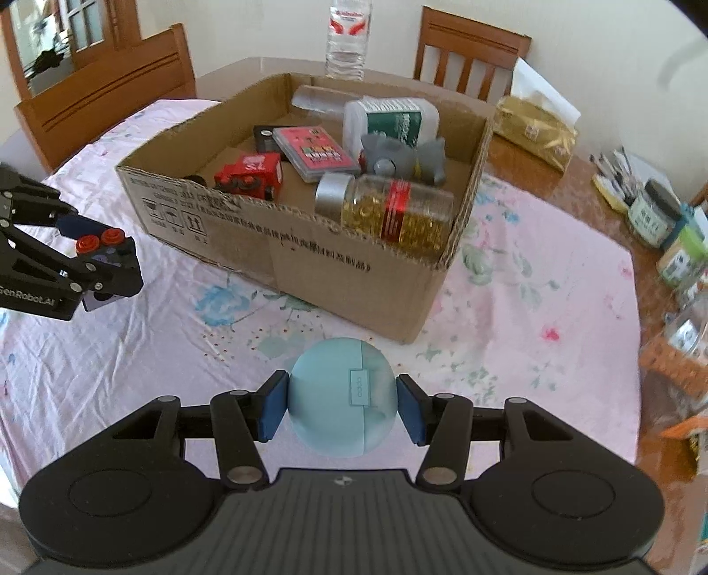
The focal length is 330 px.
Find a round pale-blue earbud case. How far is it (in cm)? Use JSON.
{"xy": [341, 398], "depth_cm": 12.8}
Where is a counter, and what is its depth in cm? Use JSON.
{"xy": [531, 274], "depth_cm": 25.3}
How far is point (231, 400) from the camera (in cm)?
8.8
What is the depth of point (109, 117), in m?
0.441
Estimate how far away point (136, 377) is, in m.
0.187
